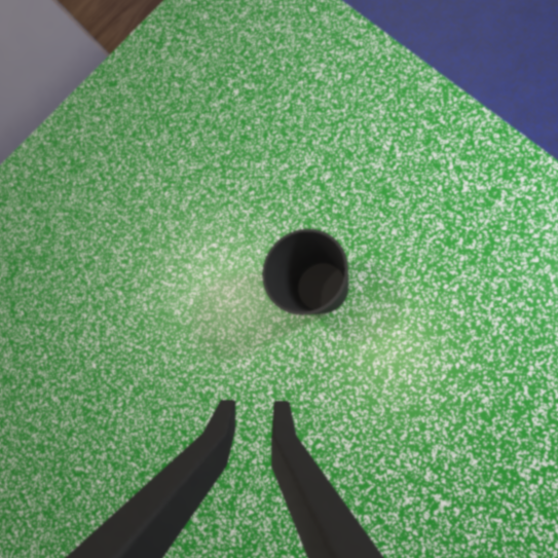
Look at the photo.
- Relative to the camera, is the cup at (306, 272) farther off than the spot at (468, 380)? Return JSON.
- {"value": true}
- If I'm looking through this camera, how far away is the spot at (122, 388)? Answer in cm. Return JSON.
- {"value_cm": 53.4}
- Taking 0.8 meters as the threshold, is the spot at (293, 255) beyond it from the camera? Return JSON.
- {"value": false}
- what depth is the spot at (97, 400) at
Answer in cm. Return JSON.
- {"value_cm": 54.3}
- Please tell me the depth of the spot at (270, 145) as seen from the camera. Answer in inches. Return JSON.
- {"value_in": 21.4}
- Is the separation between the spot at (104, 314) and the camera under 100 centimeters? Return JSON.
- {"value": true}
